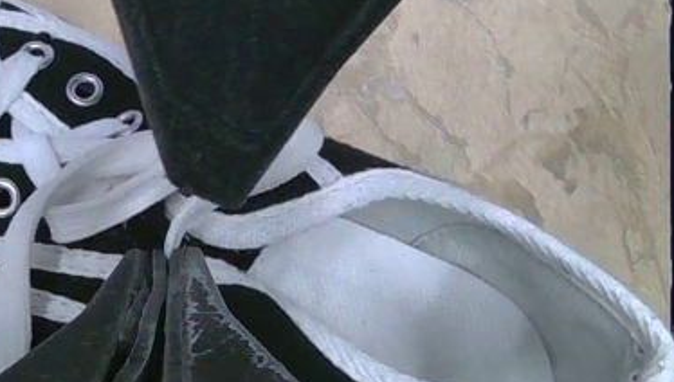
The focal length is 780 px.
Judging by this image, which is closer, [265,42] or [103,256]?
[265,42]

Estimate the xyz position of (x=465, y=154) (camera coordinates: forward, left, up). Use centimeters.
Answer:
(27.8, -4.3, 1.3)

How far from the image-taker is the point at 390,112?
273mm

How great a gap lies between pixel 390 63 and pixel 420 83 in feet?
0.043

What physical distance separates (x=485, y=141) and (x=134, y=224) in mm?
158

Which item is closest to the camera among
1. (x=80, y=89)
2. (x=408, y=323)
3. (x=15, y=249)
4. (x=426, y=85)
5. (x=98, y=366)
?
(x=98, y=366)

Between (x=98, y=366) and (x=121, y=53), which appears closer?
(x=98, y=366)

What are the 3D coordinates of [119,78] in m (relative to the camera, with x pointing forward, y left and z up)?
(0.178, 0.052, 0.027)

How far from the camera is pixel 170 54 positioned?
0.326 ft

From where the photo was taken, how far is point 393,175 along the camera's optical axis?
167mm

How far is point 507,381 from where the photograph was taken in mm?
202

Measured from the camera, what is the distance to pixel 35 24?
0.179 m

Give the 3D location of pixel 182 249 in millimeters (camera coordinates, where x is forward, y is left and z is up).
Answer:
(139, 28, -11)

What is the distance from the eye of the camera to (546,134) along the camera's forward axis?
0.972 ft

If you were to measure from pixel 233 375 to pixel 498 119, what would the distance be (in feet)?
0.722

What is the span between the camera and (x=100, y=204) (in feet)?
0.506

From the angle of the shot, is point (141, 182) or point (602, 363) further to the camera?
point (602, 363)

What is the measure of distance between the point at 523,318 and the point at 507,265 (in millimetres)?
21

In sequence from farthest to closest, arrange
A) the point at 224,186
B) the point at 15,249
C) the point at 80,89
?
the point at 80,89 > the point at 15,249 > the point at 224,186

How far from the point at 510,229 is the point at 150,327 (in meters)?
0.095

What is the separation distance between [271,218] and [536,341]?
0.084 metres

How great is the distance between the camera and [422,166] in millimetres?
268

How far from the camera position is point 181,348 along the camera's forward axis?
0.305ft
